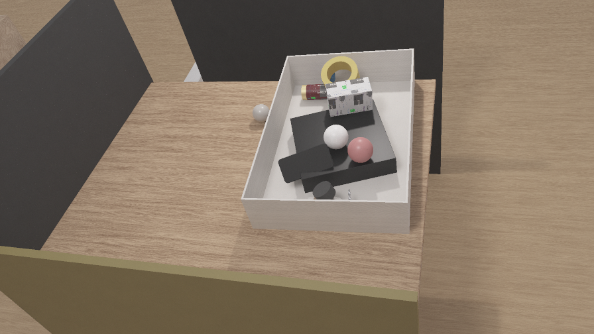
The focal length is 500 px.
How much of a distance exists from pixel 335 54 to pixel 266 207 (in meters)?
0.60

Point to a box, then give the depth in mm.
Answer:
(343,164), 1332 mm

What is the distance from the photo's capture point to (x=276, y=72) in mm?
2190

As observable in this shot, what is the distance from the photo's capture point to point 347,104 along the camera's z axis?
56.35 inches

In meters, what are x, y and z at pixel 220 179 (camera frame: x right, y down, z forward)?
(-0.223, 0.038, 1.465)

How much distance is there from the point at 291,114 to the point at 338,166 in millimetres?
342

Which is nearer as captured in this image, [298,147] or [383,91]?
[298,147]

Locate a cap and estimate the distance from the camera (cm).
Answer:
(324, 191), 123.5 cm

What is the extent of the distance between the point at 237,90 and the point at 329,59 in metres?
0.35

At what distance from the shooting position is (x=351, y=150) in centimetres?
128.8

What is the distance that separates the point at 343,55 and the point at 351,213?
60.2cm

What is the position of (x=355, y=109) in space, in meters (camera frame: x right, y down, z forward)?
(0.167, -0.167, 1.448)

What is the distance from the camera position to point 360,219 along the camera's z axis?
1206 mm

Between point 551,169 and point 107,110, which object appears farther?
point 551,169

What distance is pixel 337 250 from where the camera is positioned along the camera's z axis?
1.22 meters

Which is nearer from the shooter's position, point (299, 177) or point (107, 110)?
point (299, 177)

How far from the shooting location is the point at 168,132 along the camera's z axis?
166.6 cm

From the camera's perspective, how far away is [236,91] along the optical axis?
5.752 feet

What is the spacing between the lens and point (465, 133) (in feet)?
8.44

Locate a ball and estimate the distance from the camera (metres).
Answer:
(260, 112), 1.569 metres
